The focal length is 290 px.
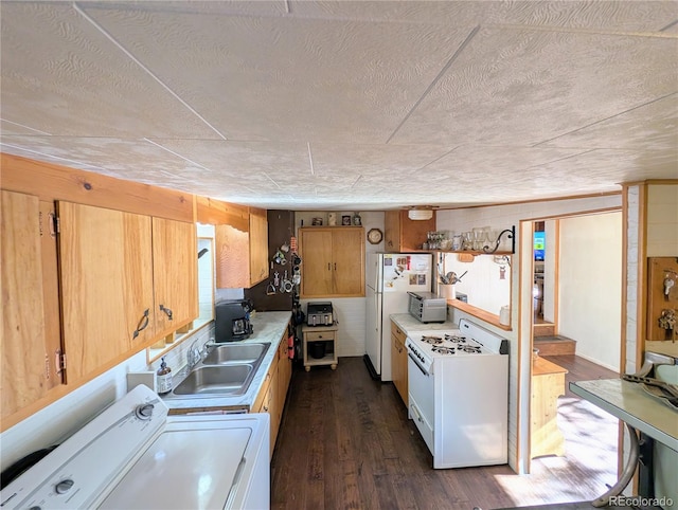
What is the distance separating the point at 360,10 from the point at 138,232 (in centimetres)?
132

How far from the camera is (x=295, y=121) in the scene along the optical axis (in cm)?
71

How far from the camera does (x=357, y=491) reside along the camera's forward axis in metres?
2.26

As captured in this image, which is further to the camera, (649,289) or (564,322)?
(564,322)

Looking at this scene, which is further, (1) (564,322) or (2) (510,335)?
(1) (564,322)

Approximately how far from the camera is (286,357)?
358cm

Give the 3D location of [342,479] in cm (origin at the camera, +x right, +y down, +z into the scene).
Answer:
(3, 181, 237)

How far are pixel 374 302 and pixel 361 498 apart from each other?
7.55 feet

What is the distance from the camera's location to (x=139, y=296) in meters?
1.29

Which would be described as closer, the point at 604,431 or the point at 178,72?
the point at 178,72

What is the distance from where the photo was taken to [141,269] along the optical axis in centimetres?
131

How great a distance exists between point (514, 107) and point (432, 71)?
26 cm

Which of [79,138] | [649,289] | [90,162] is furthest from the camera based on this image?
[649,289]

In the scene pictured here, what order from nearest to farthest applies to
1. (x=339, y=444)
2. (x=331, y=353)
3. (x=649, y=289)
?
(x=649, y=289) < (x=339, y=444) < (x=331, y=353)

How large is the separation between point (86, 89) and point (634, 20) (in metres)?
0.86

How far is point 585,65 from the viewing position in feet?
1.58

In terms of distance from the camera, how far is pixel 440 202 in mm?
2846

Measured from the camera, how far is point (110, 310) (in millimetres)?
1120

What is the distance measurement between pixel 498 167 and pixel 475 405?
2189 millimetres

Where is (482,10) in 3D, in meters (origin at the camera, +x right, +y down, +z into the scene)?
(0.18, -0.30, 0.36)

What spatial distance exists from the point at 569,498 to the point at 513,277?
1.65 m

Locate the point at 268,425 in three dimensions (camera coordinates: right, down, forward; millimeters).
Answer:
(-396, 963, 1658)

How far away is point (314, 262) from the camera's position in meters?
4.62
